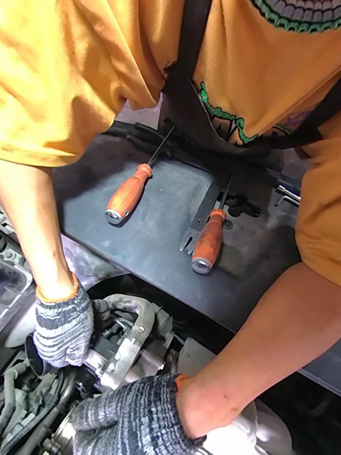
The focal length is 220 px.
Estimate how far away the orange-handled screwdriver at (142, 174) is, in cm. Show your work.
Edge pixels: (173, 126), (109, 223)
True span parallel to the image plane ≈ 19.8 cm
Span in pixels = √((173 - 109)² + (223 - 126)²) = 116 px
Distance = focal length · true span / span in pixels = 220 · 19.8 / 116 = 37.6 cm
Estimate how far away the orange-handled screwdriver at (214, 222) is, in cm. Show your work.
Edge pixels: (231, 177), (198, 274)
True span parallel to the image plane ≈ 16.3 cm
Span in pixels = √((231 - 198)² + (274 - 177)²) = 102 px
Distance = focal length · true span / span in pixels = 220 · 16.3 / 102 = 35.2 cm
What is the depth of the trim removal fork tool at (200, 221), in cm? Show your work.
Edge pixels: (216, 180), (182, 251)
True span parallel to the image plane ≈ 13.0 cm
Span in pixels = √((216 - 182)² + (251 - 180)²) = 79 px
Distance = focal length · true span / span in pixels = 220 · 13.0 / 79 = 36.2 cm
